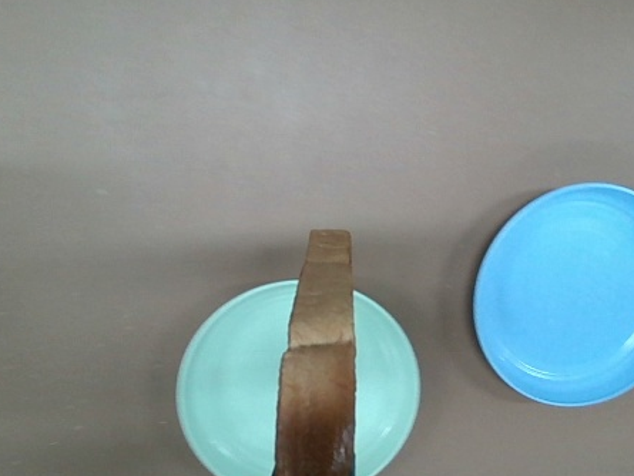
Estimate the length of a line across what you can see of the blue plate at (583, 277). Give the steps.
Actual size ≈ 20.0 cm
Edges: (581, 184), (581, 405)
Size in pixels = 405 - 184 = 221 px
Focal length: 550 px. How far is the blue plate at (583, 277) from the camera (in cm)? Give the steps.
Depth = focal length * actual size / size in pixels = 550 * 20.0 / 221 = 49.8 cm
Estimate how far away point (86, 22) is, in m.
0.408
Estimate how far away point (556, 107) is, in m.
0.467
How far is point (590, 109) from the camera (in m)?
0.471
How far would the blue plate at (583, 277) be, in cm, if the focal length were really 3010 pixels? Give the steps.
Depth = focal length * actual size / size in pixels = 3010 * 20.0 / 221 = 272.4 cm
